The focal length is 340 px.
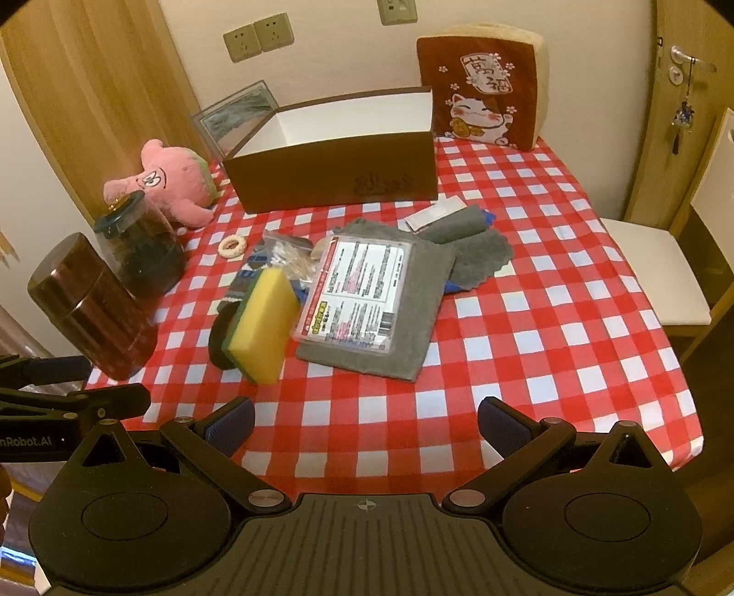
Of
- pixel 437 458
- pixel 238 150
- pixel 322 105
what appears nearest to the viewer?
pixel 437 458

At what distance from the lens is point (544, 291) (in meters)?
0.355

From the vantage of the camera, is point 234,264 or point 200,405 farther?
point 234,264

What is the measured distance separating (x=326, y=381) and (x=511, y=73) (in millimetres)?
569

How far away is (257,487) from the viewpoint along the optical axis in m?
0.061

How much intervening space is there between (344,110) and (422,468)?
65.2 cm

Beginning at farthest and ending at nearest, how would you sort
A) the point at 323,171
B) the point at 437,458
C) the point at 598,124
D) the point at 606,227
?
the point at 606,227, the point at 598,124, the point at 323,171, the point at 437,458

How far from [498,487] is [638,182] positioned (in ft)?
3.697

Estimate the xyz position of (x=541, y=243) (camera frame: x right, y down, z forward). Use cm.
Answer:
(22.9, -9.7, 40.2)

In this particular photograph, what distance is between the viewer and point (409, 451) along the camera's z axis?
0.278m

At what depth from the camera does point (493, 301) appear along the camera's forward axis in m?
0.362

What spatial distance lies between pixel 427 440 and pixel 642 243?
96.1cm

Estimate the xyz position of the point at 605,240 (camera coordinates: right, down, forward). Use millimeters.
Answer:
(324, -104, 375)

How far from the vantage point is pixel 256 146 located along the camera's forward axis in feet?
1.887

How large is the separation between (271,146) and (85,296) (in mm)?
484

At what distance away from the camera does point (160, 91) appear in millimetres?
556

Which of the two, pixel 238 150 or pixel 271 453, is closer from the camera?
pixel 271 453

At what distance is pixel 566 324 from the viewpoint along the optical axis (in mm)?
322

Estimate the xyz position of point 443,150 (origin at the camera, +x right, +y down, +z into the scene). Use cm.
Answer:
(14.7, -32.0, 59.1)

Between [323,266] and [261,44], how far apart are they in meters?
0.669

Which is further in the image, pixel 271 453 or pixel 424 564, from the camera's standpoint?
pixel 271 453

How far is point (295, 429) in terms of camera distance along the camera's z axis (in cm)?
31.0

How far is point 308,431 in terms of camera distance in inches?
12.09
